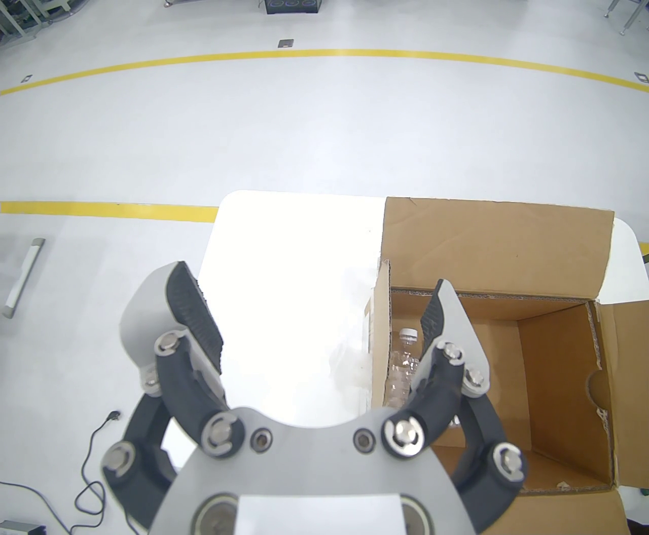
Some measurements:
> Distance from camera: which is greater, point (x=357, y=26) or point (x=480, y=252)?
point (x=357, y=26)
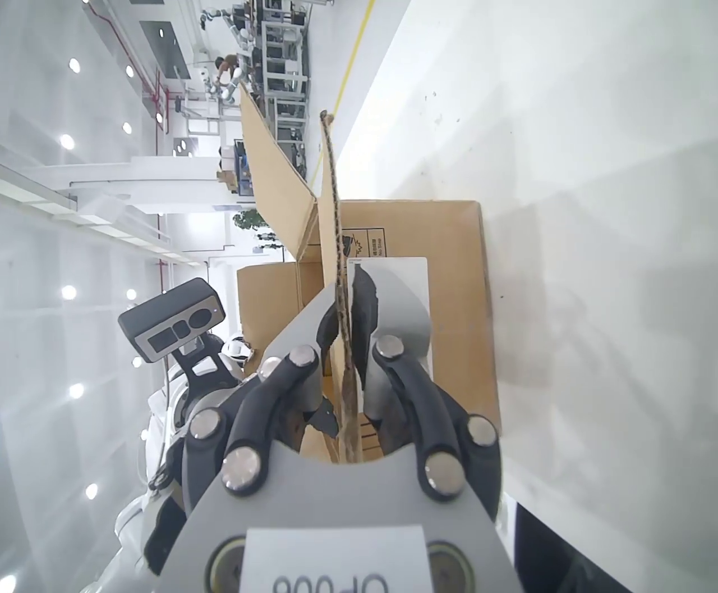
> Distance from camera: which is greater, point (x=311, y=356) or point (x=436, y=246)?
point (x=436, y=246)
